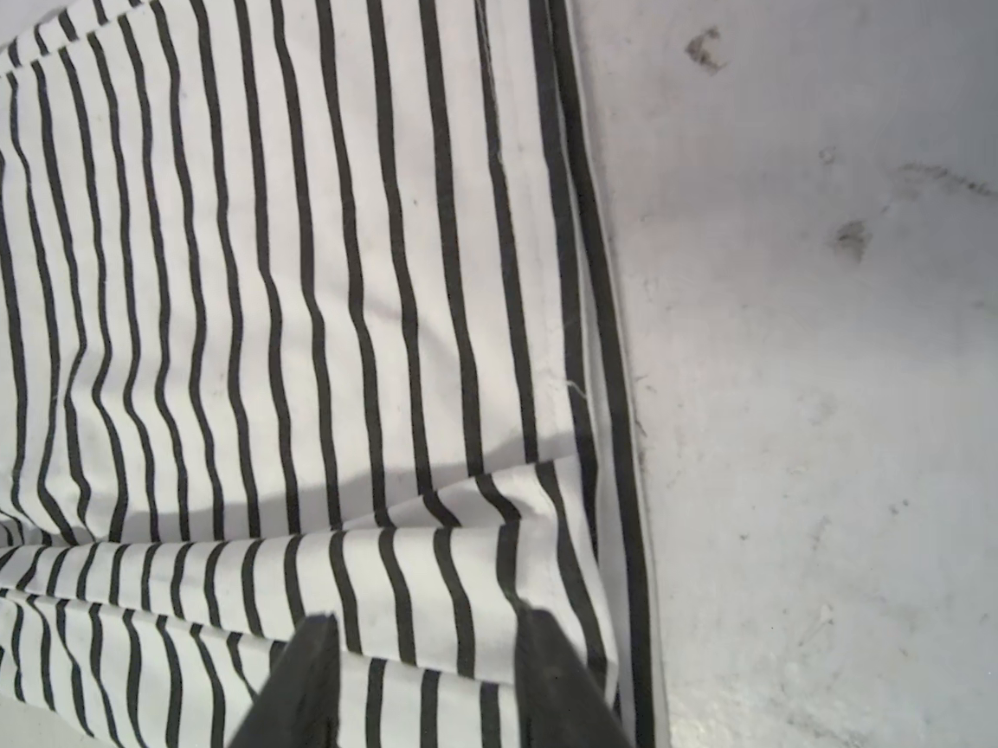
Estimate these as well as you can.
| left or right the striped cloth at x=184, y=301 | Left. |
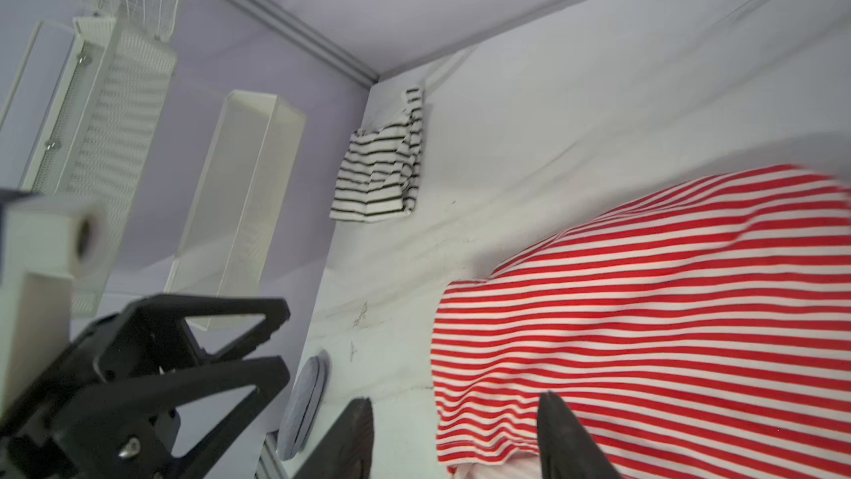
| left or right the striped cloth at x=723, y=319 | Right. |
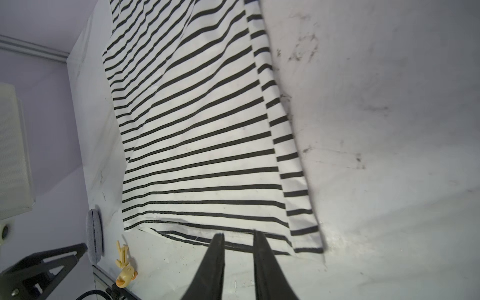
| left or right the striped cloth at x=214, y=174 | Left. |
